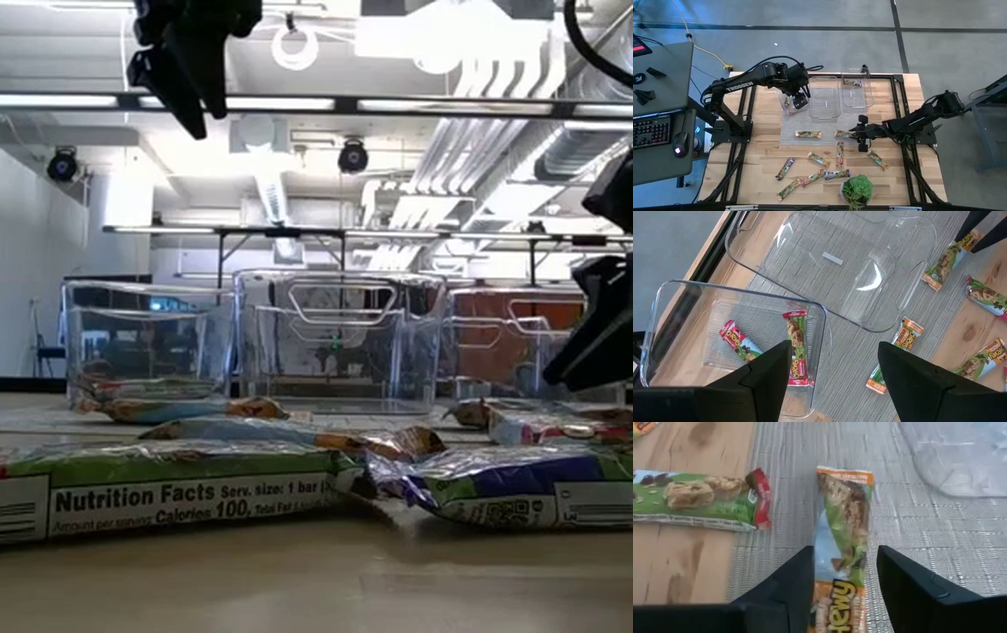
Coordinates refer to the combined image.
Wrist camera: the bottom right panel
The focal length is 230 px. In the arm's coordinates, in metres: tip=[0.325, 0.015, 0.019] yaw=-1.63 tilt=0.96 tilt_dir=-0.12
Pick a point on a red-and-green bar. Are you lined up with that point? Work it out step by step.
Red-and-green bar: pixel (679, 497)
Where the gripper would land if it went straight down: (842, 566)
Error right in the picture: about -0.094 m
Error up in the picture: about 0.037 m
Picture right, in the arm's axes = (cos(yaw), sin(yaw)) = (cos(-1.63), sin(-1.63)) = (-0.059, -0.998)
Picture up, in the arm's axes = (-sin(yaw), cos(yaw)) = (0.998, -0.059)
Move = error right * picture right + error up * picture up = -0.094 * (-0.059, -0.998) + 0.037 * (0.998, -0.059) = (0.042, 0.092) m
Target = tip + move = (0.325, 0.015) + (0.042, 0.092) = (0.367, 0.107) m
Length of the move = sqrt(0.042^2 + 0.092^2) = 0.101 m
Lined up (within 0.02 m)? 0.101 >= 0.02, so no
